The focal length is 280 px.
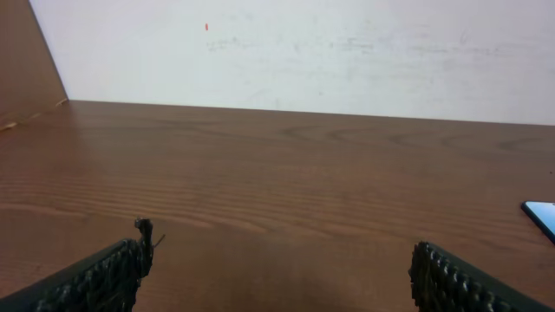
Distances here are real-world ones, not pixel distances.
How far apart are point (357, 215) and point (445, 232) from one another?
0.101 m

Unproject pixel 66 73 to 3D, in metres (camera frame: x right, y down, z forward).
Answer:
(-0.479, -0.186, 0.626)

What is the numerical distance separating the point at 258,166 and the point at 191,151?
0.405 ft

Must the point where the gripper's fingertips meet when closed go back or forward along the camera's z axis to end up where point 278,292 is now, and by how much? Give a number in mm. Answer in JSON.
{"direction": "forward", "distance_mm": 165}

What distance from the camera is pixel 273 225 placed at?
33.1 cm

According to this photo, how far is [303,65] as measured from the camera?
0.567 metres

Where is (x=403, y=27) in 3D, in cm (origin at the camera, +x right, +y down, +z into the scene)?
(22.7, -23.6, 51.3)

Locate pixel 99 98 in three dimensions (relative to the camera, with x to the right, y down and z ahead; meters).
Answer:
(-0.420, -0.135, 0.650)

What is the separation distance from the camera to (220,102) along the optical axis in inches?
24.67

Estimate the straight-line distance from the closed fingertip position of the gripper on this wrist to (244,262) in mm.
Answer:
210

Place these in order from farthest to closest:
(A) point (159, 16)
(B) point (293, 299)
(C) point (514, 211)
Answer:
1. (A) point (159, 16)
2. (C) point (514, 211)
3. (B) point (293, 299)

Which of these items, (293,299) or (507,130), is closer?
(293,299)

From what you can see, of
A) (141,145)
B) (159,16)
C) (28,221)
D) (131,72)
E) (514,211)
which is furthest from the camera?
(131,72)

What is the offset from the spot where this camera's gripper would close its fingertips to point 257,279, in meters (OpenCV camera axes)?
(-0.021, 0.085, 0.176)

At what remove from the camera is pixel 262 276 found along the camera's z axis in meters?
0.274

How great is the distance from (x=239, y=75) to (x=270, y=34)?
107mm

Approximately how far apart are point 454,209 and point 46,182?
21.93 inches

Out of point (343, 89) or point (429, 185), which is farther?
point (343, 89)

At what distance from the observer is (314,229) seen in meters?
0.329

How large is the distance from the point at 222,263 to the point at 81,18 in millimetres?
585

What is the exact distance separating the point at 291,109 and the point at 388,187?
29.5 centimetres

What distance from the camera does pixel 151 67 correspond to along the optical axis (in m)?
0.600

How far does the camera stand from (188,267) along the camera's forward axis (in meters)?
0.281

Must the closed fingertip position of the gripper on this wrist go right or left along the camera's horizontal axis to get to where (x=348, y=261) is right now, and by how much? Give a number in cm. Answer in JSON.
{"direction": "right", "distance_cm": 7.2}

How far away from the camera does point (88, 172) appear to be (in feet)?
1.362

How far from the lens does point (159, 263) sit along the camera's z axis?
0.284 m

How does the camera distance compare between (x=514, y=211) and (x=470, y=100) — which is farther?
(x=470, y=100)
